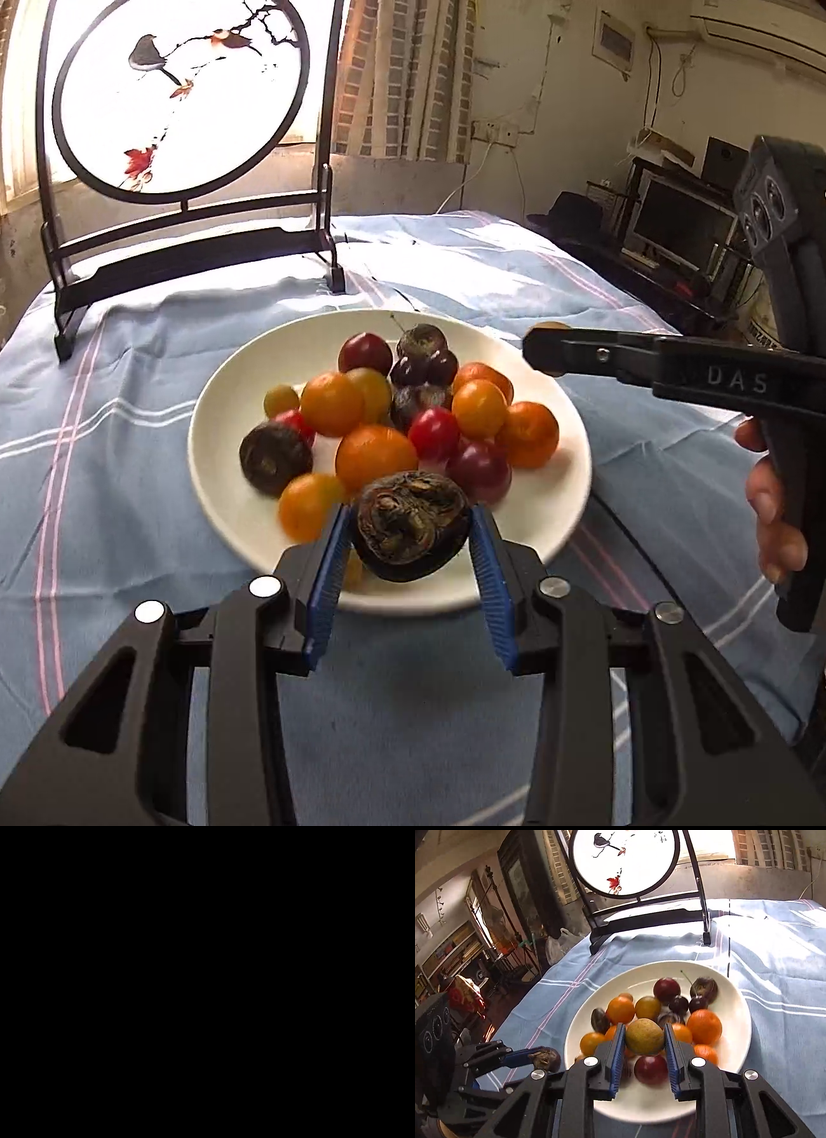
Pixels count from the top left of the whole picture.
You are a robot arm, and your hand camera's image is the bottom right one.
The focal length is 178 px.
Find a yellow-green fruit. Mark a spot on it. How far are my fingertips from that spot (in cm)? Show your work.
Where the fingertips would meet: pixel (646, 1032), depth ≈ 12.9 cm
Yellow-green fruit: pixel (644, 1036), depth ≈ 11.1 cm
Ahead = object depth − fingertip depth = 11.1 − 12.9 = -1.8 cm
Right of the fingertips ≈ -0.1 cm
Down from the fingertips ≈ -0.3 cm
Distance = √(ahead² + right² + down²) = √((-1.8)² + (-0.1)² + (-0.3)²) = 1.8 cm
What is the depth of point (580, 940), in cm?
125.0
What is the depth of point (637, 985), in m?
0.319
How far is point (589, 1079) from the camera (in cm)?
7.1
